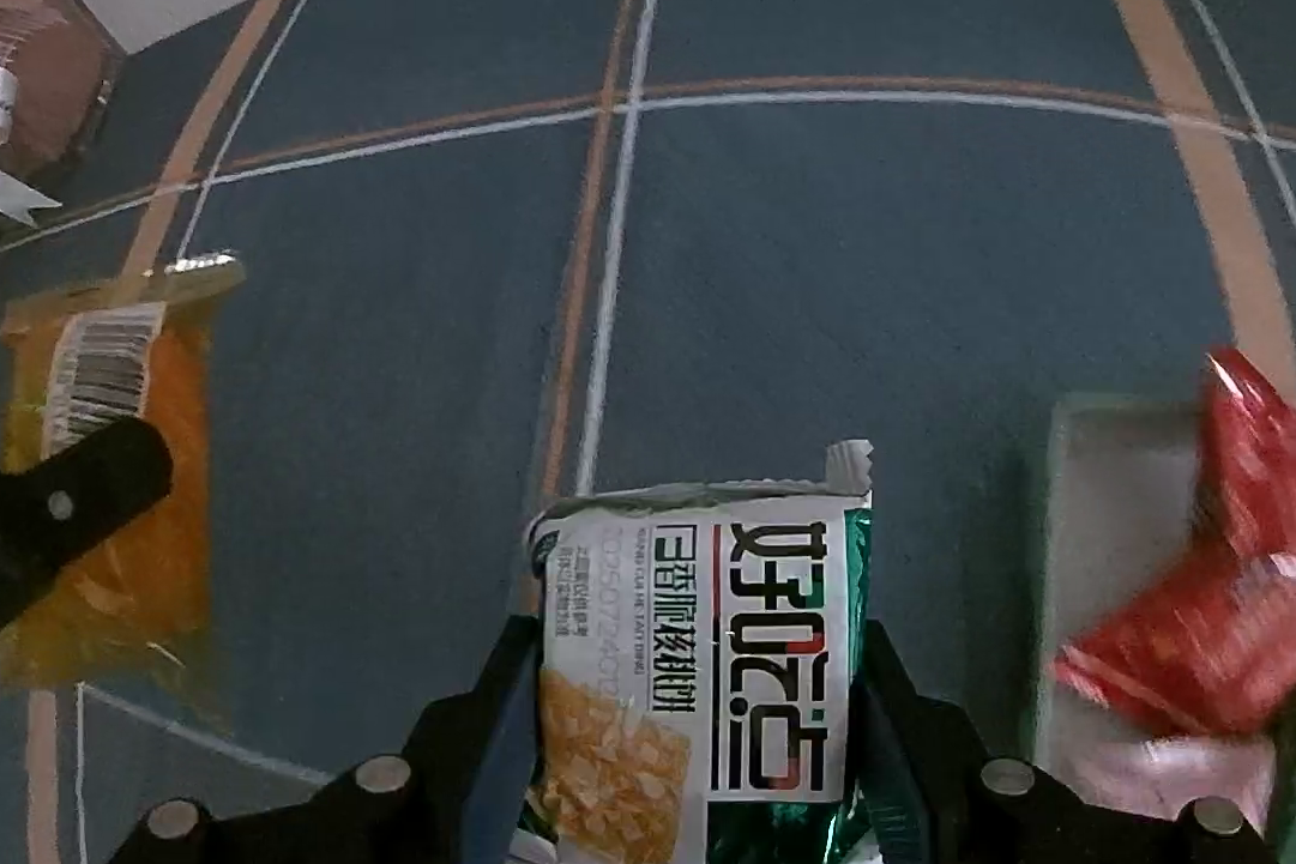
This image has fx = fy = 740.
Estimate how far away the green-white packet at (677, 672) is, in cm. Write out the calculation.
True size: about 4.7 cm
Edge pixels: (538, 676), (857, 668)
Size in pixels = sqrt((857 - 538)^2 + (676 - 668)^2) = 319 px
Distance = focal length * true size / size in pixels = 740 * 4.7 / 319 = 10.9 cm
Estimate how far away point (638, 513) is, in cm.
11.2
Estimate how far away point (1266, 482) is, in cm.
12.6
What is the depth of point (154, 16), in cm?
32.2
